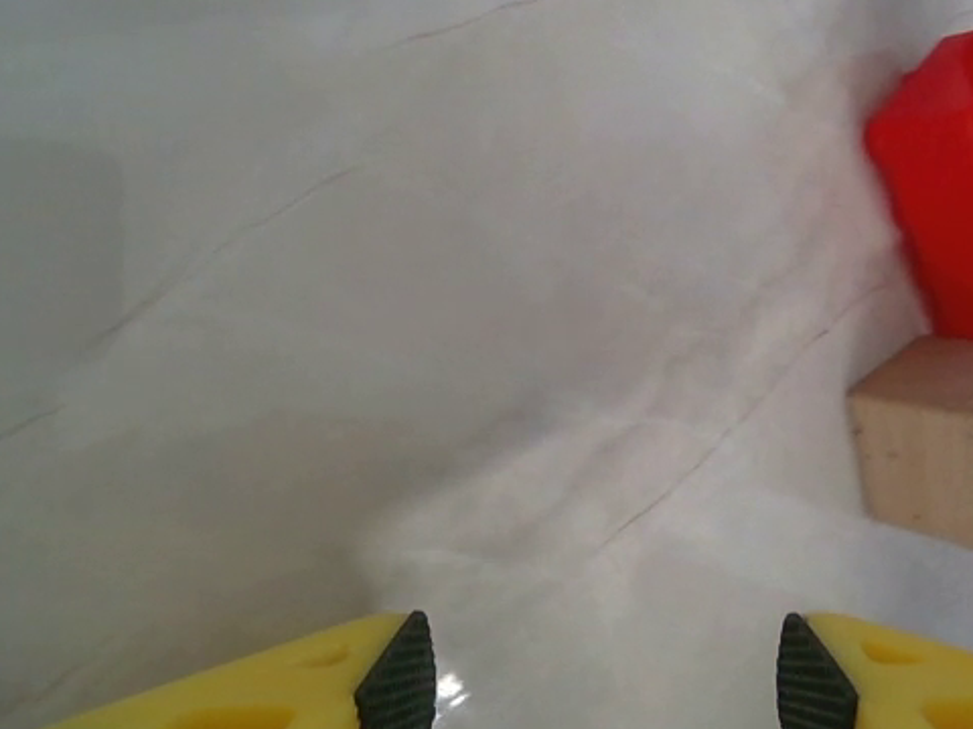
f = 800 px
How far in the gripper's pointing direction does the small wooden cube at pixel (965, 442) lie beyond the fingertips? 2.0 inches or so.
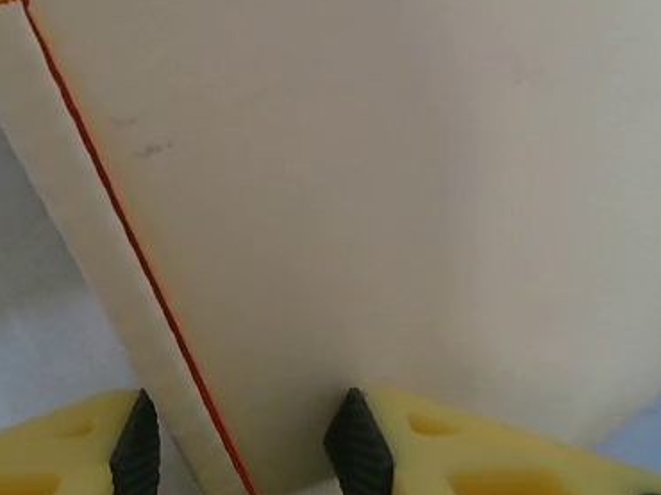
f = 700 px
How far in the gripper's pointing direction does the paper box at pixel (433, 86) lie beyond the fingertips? 0.4 inches or so.
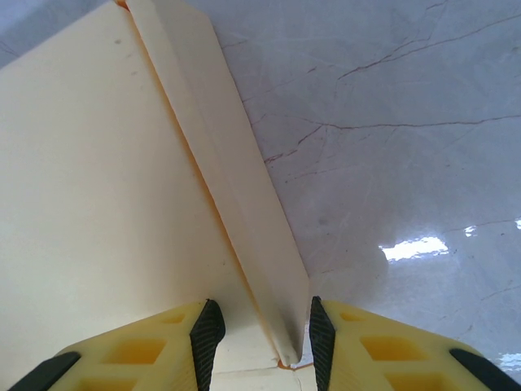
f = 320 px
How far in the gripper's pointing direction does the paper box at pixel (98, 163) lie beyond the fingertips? 0.5 inches or so.
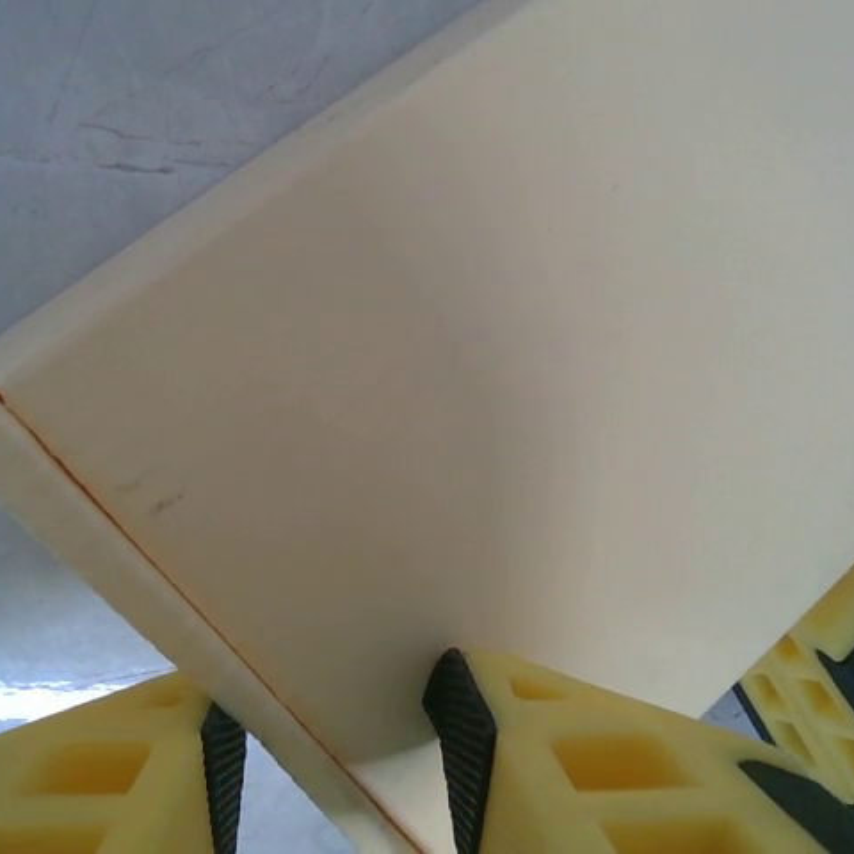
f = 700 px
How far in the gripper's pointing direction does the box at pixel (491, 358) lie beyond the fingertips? 0.4 inches or so.
